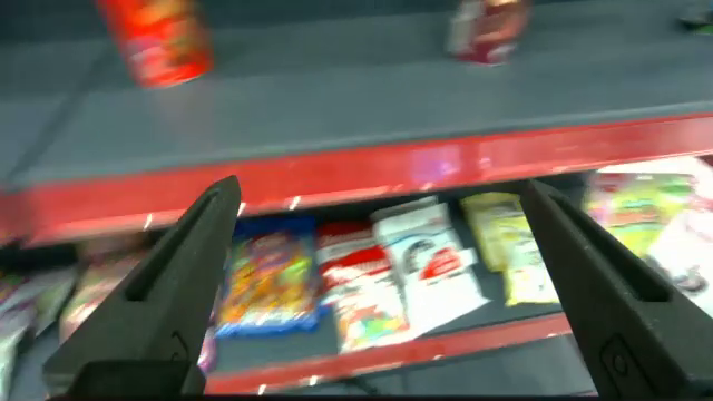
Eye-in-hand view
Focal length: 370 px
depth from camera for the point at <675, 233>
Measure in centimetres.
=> 71.9 cm.
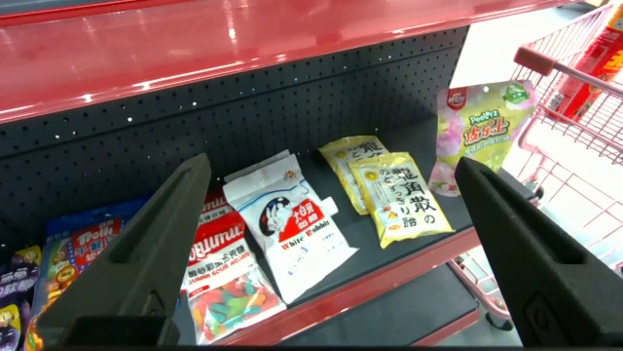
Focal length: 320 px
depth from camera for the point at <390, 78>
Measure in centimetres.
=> 64.8 cm.
